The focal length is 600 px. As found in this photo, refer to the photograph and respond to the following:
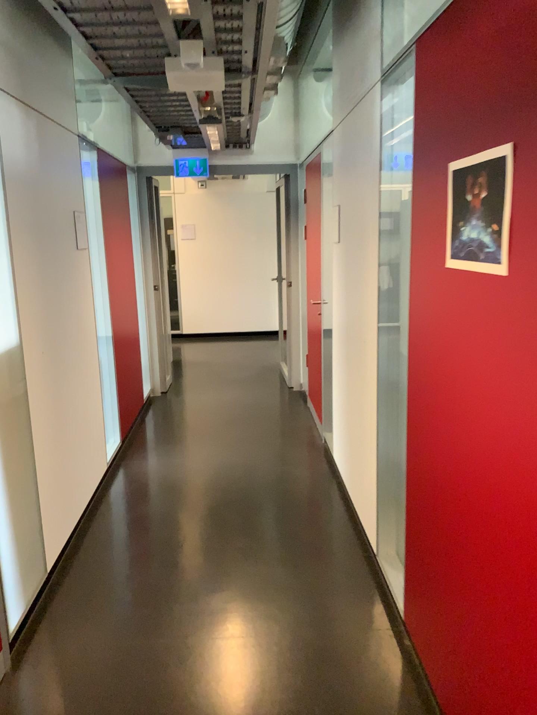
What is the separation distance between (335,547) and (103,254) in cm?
240

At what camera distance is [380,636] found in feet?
7.65

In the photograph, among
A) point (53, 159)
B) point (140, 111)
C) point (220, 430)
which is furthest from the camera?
point (220, 430)

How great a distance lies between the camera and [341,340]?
3275 millimetres

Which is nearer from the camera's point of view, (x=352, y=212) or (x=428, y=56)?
(x=428, y=56)

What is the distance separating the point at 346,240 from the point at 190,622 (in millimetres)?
1900

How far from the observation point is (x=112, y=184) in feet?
13.8

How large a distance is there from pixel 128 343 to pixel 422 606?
316 cm

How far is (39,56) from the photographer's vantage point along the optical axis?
114 inches

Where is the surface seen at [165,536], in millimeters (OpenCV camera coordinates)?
(-541, 988, 3156)

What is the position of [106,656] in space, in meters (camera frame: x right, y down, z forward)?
(-0.61, 1.16, 2.26)

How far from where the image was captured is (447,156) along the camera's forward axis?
1.62 m

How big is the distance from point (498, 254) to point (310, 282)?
128 inches

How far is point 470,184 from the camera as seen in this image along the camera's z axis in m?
1.52

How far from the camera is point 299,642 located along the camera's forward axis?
231cm

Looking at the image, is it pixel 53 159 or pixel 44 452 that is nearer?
pixel 44 452

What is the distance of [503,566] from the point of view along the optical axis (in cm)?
137

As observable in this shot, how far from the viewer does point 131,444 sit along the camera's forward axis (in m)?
4.51

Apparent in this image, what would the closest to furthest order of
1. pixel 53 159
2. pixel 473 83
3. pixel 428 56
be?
pixel 473 83
pixel 428 56
pixel 53 159

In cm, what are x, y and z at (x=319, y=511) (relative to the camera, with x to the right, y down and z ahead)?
(29, 92, 340)

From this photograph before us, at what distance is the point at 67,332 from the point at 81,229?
66 cm

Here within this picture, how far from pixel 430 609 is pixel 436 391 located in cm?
74
